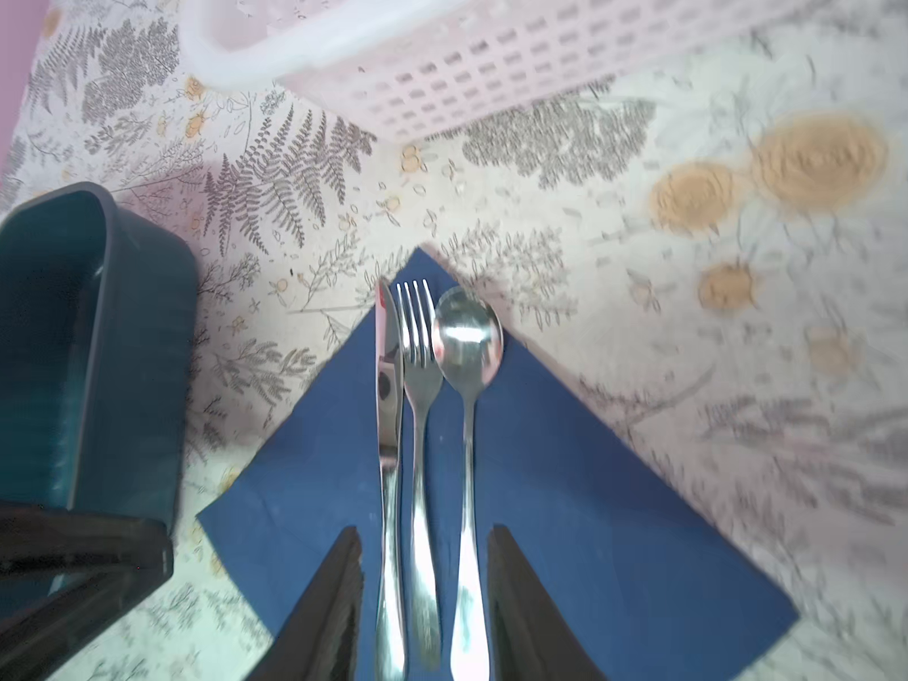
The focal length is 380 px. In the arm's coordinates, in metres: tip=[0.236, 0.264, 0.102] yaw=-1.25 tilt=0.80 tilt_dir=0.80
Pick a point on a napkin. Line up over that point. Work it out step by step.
Napkin: pixel (670, 608)
Where the gripper would land: (504, 494)
Error right in the picture ≈ 0.060 m
Error up in the picture ≈ -0.035 m
Picture right, in the arm's axes = (cos(yaw), sin(yaw)) = (cos(-1.25), sin(-1.25)) = (0.315, -0.949)
Picture up, in the arm's axes = (-sin(yaw), cos(yaw)) = (0.949, 0.315)
Move = error right × picture right + error up × picture up = 0.060 × (0.315, -0.949) + (-0.035) × (0.949, 0.315) = (-0.014, -0.068) m
New position = tip + move = (0.236, 0.264) + (-0.014, -0.068) = (0.222, 0.196) m
Length of the move = √((-0.014)² + (-0.068)²) = 0.069 m
Lined up already (within 0.02 m)? 0.069 ≥ 0.02, so no
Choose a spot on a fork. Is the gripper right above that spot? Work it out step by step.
Fork: pixel (420, 370)
Where the gripper would land: (504, 494)
Error right in the picture ≈ -0.039 m
Error up in the picture ≈ 0.054 m
Picture right, in the arm's axes = (cos(yaw), sin(yaw)) = (cos(-1.25), sin(-1.25)) = (0.315, -0.949)
Picture up, in the arm's axes = (-sin(yaw), cos(yaw)) = (0.949, 0.315)
Move = error right × picture right + error up × picture up = -0.039 × (0.315, -0.949) + 0.054 × (0.949, 0.315) = (0.039, 0.054) m
New position = tip + move = (0.236, 0.264) + (0.039, 0.054) = (0.275, 0.318) m
Length of the move = √(0.039² + 0.054²) = 0.067 m
Lined up (within 0.02 m)? 0.067 ≥ 0.02, so no
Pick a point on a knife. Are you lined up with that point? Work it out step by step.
Knife: pixel (390, 658)
Where the gripper would land: (504, 494)
Error right in the picture ≈ -0.057 m
Error up in the picture ≈ -0.072 m
Picture right, in the arm's axes = (cos(yaw), sin(yaw)) = (cos(-1.25), sin(-1.25)) = (0.315, -0.949)
Picture up, in the arm's axes = (-sin(yaw), cos(yaw)) = (0.949, 0.315)
Move = error right × picture right + error up × picture up = -0.057 × (0.315, -0.949) + (-0.072) × (0.949, 0.315) = (-0.086, 0.031) m
New position = tip + move = (0.236, 0.264) + (-0.086, 0.031) = (0.150, 0.295) m
Length of the move = √((-0.086)² + 0.031²) = 0.091 m
Lined up (within 0.02 m)? 0.091 ≥ 0.02, so no
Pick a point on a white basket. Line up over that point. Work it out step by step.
White basket: pixel (413, 67)
Where the gripper would land: (504, 494)
Error right in the picture ≈ -0.010 m
Error up in the picture ≈ 0.154 m
Picture right, in the arm's axes = (cos(yaw), sin(yaw)) = (cos(-1.25), sin(-1.25)) = (0.315, -0.949)
Picture up, in the arm's axes = (-sin(yaw), cos(yaw)) = (0.949, 0.315)
Move = error right × picture right + error up × picture up = -0.010 × (0.315, -0.949) + 0.154 × (0.949, 0.315) = (0.143, 0.058) m
New position = tip + move = (0.236, 0.264) + (0.143, 0.058) = (0.379, 0.322) m
Length of the move = √(0.143² + 0.058²) = 0.154 m
Lined up already (within 0.02 m)? 0.154 ≥ 0.02, so no
